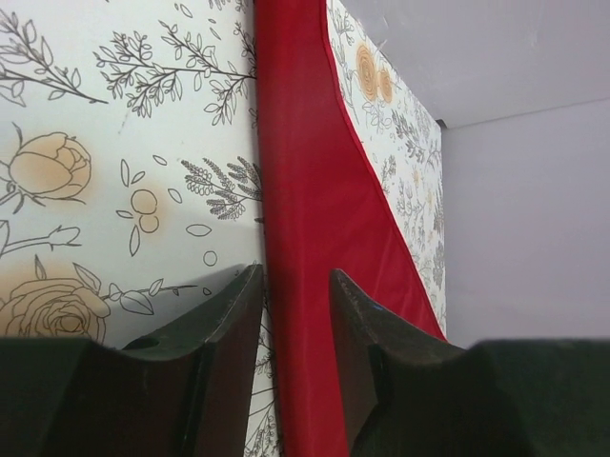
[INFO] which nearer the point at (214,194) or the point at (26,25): the point at (26,25)
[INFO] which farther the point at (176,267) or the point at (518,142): the point at (518,142)
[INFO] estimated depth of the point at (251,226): 0.153 m
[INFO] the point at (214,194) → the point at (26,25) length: 0.069 m
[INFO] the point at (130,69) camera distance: 0.109 m
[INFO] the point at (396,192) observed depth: 0.318 m
